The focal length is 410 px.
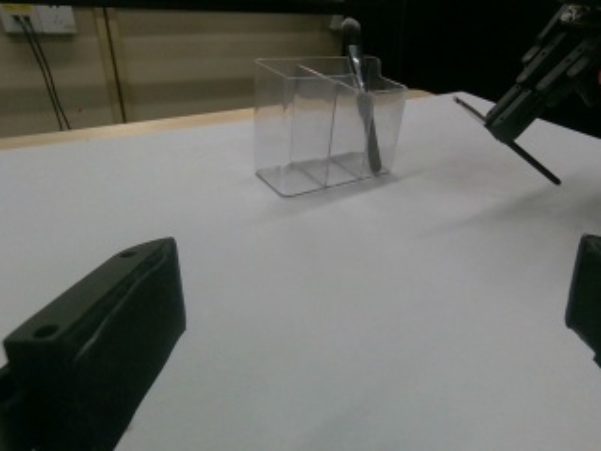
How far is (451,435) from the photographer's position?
180mm

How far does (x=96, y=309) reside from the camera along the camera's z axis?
2.54 inches

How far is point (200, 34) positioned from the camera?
1518 millimetres

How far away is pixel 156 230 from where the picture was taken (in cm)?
30.2

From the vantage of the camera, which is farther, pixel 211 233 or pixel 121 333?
pixel 211 233

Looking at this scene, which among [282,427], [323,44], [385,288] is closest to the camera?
[282,427]

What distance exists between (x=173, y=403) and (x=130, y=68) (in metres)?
1.49

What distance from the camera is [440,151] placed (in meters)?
0.47

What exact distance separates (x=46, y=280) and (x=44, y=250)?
0.105 feet

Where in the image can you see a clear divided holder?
(312,126)

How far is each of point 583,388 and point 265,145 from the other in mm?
280

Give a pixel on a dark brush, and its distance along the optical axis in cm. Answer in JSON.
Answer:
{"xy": [365, 108], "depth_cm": 34.1}

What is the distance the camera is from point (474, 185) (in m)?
0.40

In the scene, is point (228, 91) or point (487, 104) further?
point (228, 91)

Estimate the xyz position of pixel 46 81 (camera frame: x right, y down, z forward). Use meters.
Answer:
(-0.772, -0.438, 1.305)

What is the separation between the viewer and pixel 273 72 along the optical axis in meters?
0.32

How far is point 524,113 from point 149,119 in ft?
4.86

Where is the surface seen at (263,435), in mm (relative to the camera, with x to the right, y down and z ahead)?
(-16, 91, 177)

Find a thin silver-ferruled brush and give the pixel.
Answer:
(538, 168)

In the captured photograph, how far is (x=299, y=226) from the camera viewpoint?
0.32 meters
